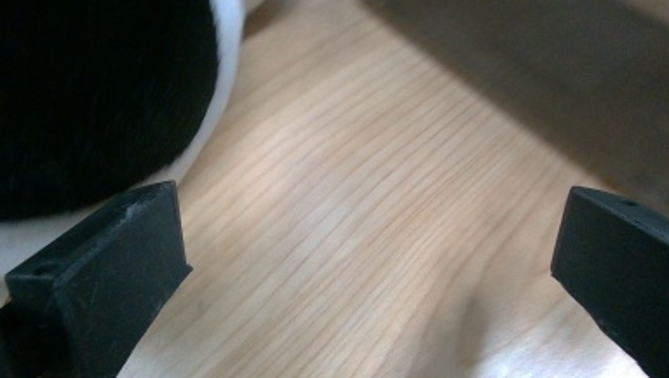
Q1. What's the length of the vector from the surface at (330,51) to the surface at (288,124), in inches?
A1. around 2 in

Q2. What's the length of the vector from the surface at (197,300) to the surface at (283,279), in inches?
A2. around 1 in

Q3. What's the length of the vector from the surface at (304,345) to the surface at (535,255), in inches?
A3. around 3 in

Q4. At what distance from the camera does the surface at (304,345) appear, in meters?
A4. around 0.11 m

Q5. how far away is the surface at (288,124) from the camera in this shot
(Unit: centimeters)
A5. around 15 cm

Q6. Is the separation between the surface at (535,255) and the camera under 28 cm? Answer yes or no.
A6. yes

